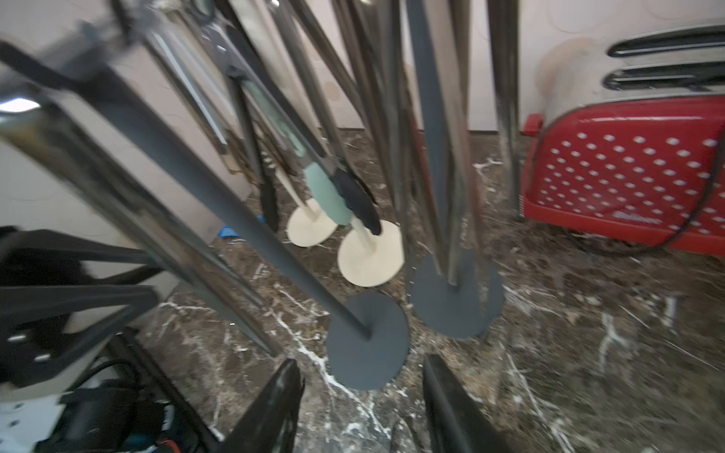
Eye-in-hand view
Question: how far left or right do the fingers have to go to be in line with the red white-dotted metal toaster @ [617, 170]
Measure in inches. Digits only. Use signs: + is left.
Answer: -11.8

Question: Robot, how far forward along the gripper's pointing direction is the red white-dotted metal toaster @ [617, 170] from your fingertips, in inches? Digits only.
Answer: 9.1

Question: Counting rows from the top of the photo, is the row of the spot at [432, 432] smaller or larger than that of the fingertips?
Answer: larger

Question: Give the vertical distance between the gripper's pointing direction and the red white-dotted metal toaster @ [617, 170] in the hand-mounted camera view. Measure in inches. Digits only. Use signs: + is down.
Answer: -0.3

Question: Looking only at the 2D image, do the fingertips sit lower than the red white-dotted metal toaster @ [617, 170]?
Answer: yes

